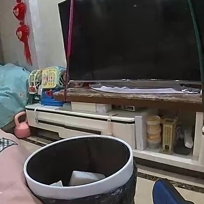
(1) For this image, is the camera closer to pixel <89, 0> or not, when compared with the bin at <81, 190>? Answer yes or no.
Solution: no
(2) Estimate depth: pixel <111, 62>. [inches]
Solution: 55.8 inches
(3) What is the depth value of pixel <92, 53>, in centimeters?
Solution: 148.5 centimeters
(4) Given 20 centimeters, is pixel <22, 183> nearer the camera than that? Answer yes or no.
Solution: no
